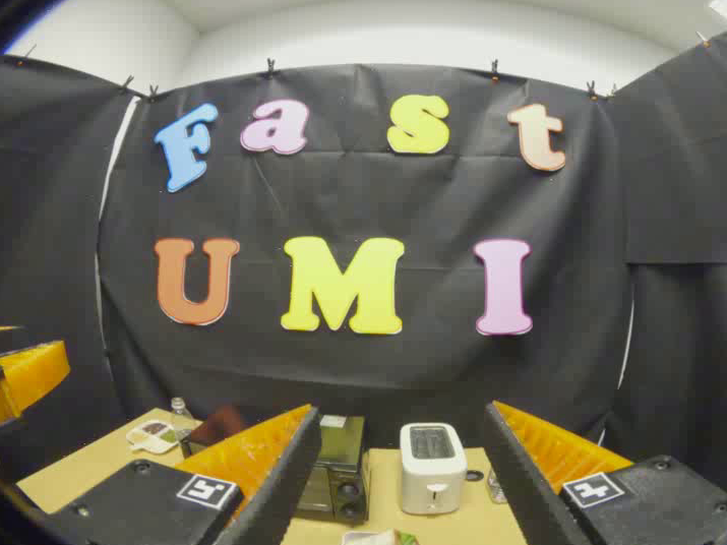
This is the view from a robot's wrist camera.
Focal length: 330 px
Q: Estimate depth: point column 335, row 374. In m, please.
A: ~0.882 meters.
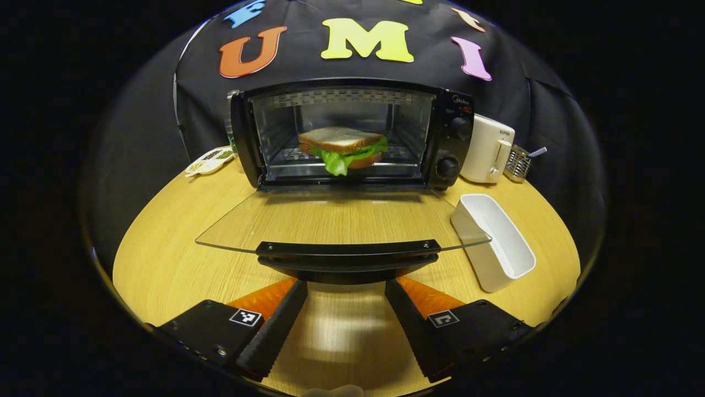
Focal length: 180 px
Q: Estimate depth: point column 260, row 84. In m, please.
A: ~0.410 meters.
